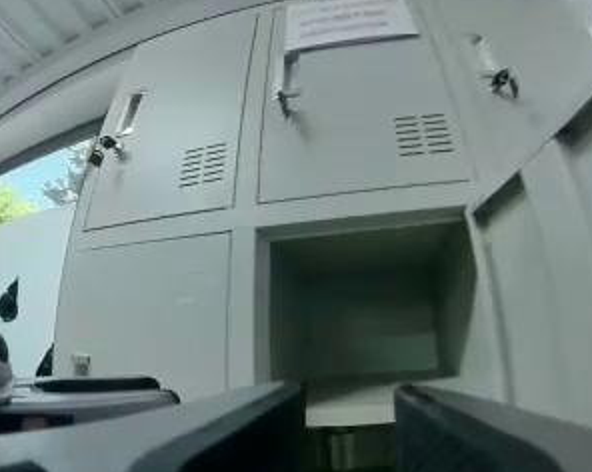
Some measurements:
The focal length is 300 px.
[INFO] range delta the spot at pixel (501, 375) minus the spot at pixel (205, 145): -19.0 centimeters
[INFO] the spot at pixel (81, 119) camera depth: 173.0 centimeters
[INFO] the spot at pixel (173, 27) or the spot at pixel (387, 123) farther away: the spot at pixel (173, 27)
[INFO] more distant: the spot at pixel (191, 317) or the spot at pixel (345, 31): the spot at pixel (345, 31)
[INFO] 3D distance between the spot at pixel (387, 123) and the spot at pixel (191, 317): 32.9 centimeters
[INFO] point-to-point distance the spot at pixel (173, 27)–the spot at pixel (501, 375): 182.4 centimeters
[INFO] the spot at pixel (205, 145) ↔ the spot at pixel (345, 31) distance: 28.7 centimeters
